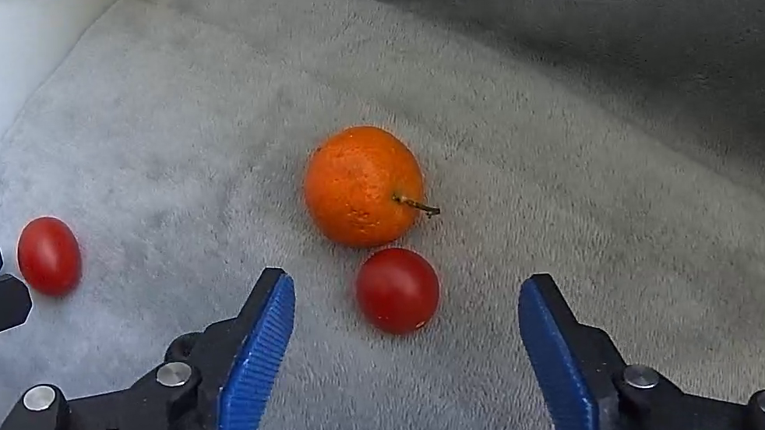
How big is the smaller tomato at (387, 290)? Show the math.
Actual size ≈ 2.3 cm
Endpoints: (356, 290), (438, 290)
Apparent size = 438 - 356 = 82 px
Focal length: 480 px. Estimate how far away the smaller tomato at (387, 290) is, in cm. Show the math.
Distance from the camera = focal length * actual size / apparent size = 480 * 2.3 / 82 = 13.5 cm
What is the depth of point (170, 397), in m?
0.066
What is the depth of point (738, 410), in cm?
6.4
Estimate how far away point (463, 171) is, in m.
0.158
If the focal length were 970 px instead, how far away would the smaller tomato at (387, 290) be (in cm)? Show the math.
Distance from the camera = focal length * actual size / apparent size = 970 * 2.3 / 82 = 27.2 cm
